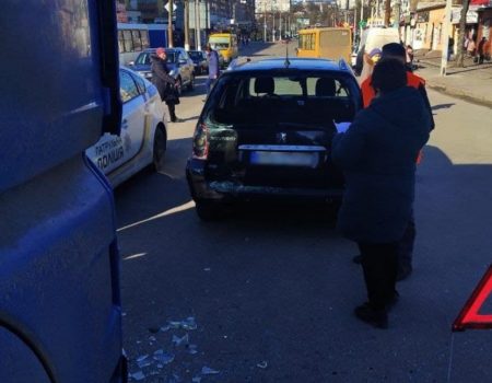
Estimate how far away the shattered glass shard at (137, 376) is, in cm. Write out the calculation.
Edges: (129, 376), (145, 376)
Actual span ≈ 8.8 cm
Span in pixels = 145 − 129 = 16 px
Focal length ≈ 600 px
Distance = focal length × actual span ÷ span in pixels = 600 × 8.8 ÷ 16 = 330.0 cm
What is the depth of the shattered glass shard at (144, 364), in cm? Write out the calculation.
Edges: (138, 366), (151, 362)
Actual span ≈ 8.1 cm
Span in pixels = √((151 − 138)² + (366 − 362)²) = 14 px
Distance = focal length × actual span ÷ span in pixels = 600 × 8.1 ÷ 14 = 347.1 cm
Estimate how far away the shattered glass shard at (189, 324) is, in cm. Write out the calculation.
Edges: (181, 325), (197, 325)
Actual span ≈ 10.4 cm
Span in pixels = 197 − 181 = 16 px
Distance = focal length × actual span ÷ span in pixels = 600 × 10.4 ÷ 16 = 390.0 cm
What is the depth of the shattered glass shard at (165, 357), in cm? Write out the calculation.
Edges: (154, 354), (173, 360)
Actual span ≈ 12.1 cm
Span in pixels = √((173 − 154)² + (360 − 354)²) = 20 px
Distance = focal length × actual span ÷ span in pixels = 600 × 12.1 ÷ 20 = 363.0 cm
